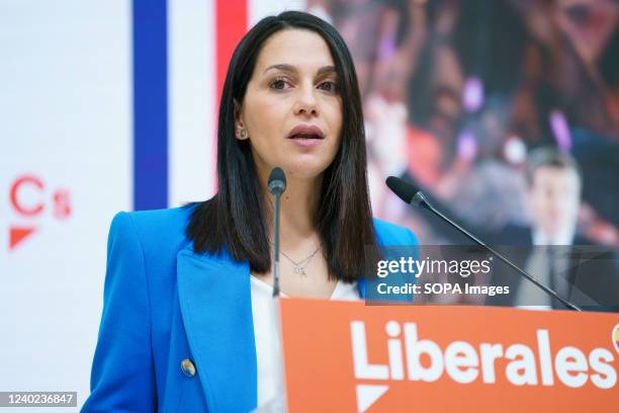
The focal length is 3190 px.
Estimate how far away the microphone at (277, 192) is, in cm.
357.1
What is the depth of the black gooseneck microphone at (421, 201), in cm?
364.4
